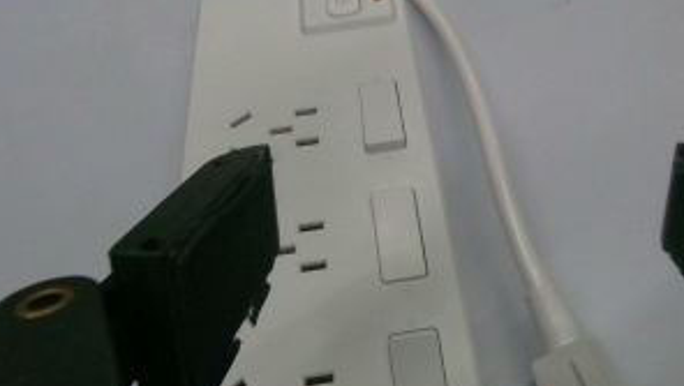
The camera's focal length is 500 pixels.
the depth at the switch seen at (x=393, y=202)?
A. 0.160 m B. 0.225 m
A.
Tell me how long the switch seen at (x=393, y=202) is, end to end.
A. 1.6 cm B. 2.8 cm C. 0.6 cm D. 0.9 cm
B.
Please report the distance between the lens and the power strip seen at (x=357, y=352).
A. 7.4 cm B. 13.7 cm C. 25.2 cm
B.
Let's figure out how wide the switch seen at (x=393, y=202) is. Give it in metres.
0.013 m
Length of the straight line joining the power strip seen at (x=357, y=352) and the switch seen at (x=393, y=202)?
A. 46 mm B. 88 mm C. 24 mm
A.
